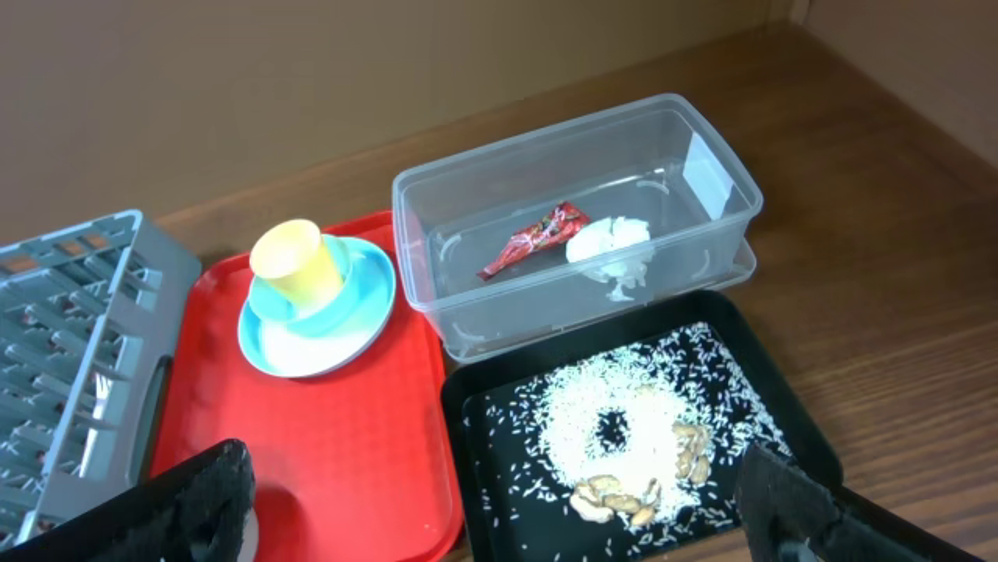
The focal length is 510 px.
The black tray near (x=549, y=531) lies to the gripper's right.
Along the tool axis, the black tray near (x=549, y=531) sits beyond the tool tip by 206 mm.
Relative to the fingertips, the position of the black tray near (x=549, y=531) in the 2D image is lower.
